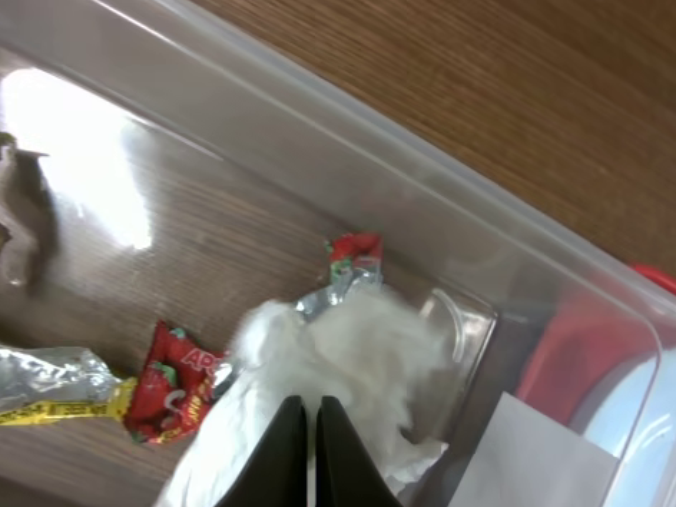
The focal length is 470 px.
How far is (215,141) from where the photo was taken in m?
0.20

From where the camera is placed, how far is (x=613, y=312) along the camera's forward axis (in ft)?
0.53

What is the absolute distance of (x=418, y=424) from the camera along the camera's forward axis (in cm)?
22.8

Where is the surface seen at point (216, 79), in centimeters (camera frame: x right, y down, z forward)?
(-3.2, -4.6, 12.1)

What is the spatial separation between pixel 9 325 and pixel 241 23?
162 mm

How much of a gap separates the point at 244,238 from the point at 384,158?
98 mm

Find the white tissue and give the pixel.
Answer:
[351, 355]

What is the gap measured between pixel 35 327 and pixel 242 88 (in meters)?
0.14

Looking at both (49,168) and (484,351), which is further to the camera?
(484,351)

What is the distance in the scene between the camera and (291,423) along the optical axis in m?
0.08

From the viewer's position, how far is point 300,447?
0.241 feet

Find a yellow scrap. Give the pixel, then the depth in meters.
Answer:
(30, 413), 0.149 meters

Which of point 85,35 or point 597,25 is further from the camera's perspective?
point 597,25

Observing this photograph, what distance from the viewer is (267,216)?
0.21 m

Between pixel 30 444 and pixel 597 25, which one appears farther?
pixel 597 25

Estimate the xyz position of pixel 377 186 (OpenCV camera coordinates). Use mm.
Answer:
(12, -21, 148)

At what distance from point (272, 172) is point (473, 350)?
131 millimetres

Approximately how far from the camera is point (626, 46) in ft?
0.84

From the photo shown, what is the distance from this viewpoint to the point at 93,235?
0.623 ft
